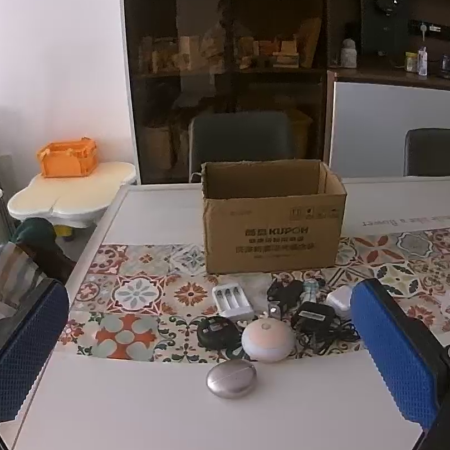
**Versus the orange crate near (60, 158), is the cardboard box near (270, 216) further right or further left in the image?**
Right.

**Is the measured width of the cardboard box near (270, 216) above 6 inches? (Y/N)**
Y.

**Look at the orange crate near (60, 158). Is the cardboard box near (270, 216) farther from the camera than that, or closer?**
Closer.

